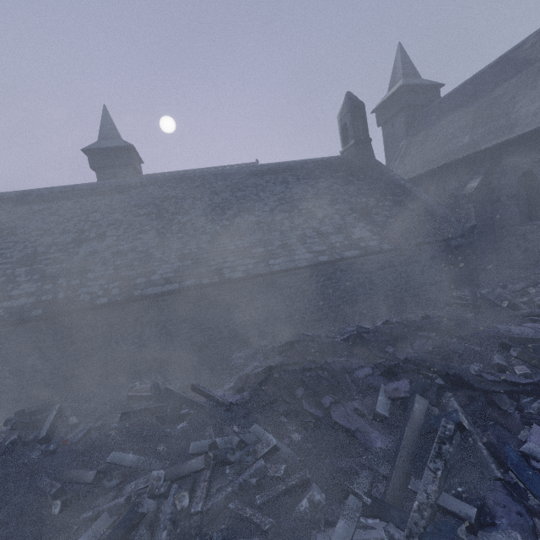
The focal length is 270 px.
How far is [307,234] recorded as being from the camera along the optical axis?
40.7 ft

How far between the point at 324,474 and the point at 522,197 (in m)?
17.6

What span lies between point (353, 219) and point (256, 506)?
39.3 ft

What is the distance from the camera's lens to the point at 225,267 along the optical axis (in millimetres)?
10828

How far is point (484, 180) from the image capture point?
1543cm

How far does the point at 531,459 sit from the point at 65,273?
1358 centimetres

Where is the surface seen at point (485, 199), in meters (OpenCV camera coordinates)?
(12.38, -4.05, 15.51)

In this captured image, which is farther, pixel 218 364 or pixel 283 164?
pixel 283 164

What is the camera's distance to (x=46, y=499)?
4.51 m

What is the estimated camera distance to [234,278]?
10422 mm

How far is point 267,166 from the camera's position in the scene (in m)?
17.1

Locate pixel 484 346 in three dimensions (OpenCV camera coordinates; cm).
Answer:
(551, 196, 693)

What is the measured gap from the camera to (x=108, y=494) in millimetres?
4309

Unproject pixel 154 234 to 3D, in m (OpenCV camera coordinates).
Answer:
(-5.16, -1.57, 12.09)

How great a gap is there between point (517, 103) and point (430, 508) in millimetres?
19704

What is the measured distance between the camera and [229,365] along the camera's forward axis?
8438 millimetres

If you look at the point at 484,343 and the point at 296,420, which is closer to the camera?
the point at 296,420

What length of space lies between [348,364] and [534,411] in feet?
11.2

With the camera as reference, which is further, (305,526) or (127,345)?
(127,345)

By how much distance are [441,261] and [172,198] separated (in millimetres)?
13816

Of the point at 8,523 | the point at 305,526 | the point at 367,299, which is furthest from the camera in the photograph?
the point at 367,299

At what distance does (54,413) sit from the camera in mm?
7125

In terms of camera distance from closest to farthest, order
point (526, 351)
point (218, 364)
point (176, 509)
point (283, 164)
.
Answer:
1. point (176, 509)
2. point (526, 351)
3. point (218, 364)
4. point (283, 164)
